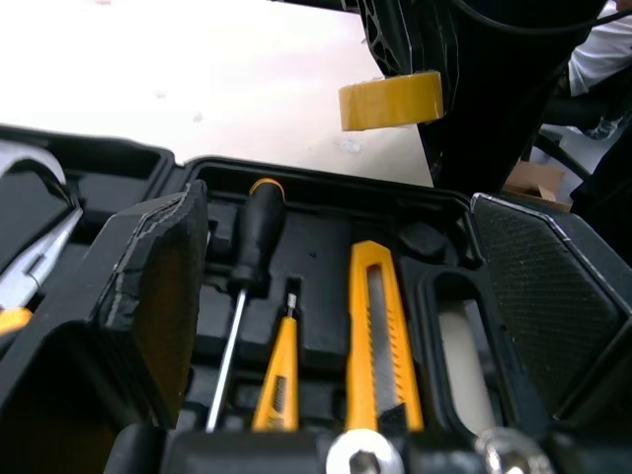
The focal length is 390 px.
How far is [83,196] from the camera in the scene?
21.0cm

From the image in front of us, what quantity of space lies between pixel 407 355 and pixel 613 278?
5.11 inches

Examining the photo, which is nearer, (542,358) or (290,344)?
(542,358)

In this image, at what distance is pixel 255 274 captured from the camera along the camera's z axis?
195 millimetres

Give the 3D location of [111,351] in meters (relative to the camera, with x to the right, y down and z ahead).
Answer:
(-0.029, 0.016, 0.055)

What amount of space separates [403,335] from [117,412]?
0.147 m

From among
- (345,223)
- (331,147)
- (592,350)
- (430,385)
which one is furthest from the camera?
(331,147)

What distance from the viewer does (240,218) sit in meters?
0.226

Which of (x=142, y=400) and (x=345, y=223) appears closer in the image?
(x=142, y=400)

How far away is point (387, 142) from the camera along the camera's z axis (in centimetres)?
39.2

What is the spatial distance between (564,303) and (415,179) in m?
0.302

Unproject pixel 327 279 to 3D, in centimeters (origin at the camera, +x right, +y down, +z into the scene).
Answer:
(0.6, 2.3, 20.3)

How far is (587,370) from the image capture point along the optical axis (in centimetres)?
6.0

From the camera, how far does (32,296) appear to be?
17.2 centimetres

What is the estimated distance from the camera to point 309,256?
0.699ft

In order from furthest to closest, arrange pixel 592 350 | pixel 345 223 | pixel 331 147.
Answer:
pixel 331 147 → pixel 345 223 → pixel 592 350

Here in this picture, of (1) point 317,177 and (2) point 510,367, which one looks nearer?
(2) point 510,367

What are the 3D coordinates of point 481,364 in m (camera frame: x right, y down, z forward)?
(0.087, 0.068, 0.204)

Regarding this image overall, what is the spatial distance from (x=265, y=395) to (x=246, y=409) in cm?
1.7

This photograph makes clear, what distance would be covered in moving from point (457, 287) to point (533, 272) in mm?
148

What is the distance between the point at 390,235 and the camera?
25.0cm

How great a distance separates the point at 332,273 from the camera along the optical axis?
0.680ft

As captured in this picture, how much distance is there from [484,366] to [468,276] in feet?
0.154
